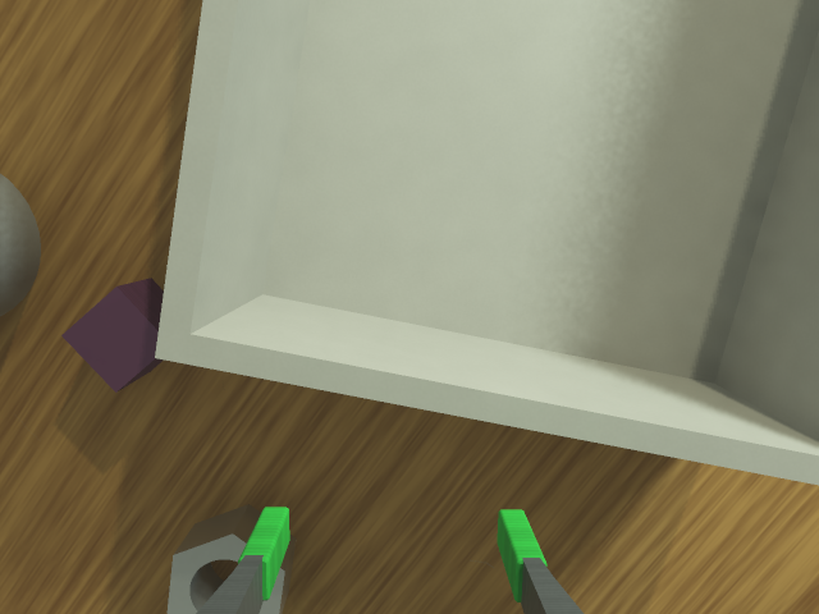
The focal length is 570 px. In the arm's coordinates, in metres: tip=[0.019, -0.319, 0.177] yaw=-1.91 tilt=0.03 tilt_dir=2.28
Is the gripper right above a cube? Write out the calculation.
Cube: at (120, 333)
Spot straight below the gripper: (399, 406)
Offset right in the image ≈ -0.087 m
Offset up in the image ≈ 0.031 m
Image right, in the arm's axes = (cos(yaw), sin(yaw)) = (cos(-1.91), sin(-1.91)) = (-0.333, -0.943)
Image up, in the arm's axes = (-sin(yaw), cos(yaw)) = (0.943, -0.333)
Move = offset right × image right + offset up × image up = -0.087 × (-0.333, -0.943) + 0.031 × (0.943, -0.333) = (0.058, 0.072) m
Goal = tip + move = (0.019, -0.319) + (0.058, 0.072) = (0.077, -0.247) m
Distance to move = √(0.058² + 0.072²) = 0.092 m
Lined up (within 0.02 m)? 0.092 ≥ 0.02, so no
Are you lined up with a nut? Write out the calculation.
Nut: at (218, 545)
Spot straight below the gripper: (399, 406)
Offset right in the image ≈ -0.061 m
Offset up in the image ≈ -0.044 m
Image right, in the arm's axes = (cos(yaw), sin(yaw)) = (cos(-1.91), sin(-1.91)) = (-0.333, -0.943)
Image up, in the arm's axes = (-sin(yaw), cos(yaw)) = (0.943, -0.333)
Move = offset right × image right + offset up × image up = -0.061 × (-0.333, -0.943) + (-0.044) × (0.943, -0.333) = (-0.021, 0.072) m
Goal = tip + move = (0.019, -0.319) + (-0.021, 0.072) = (-0.002, -0.247) m
Distance to move = √((-0.021)² + 0.072²) = 0.075 m
Lined up (within 0.02 m)? 0.075 ≥ 0.02, so no
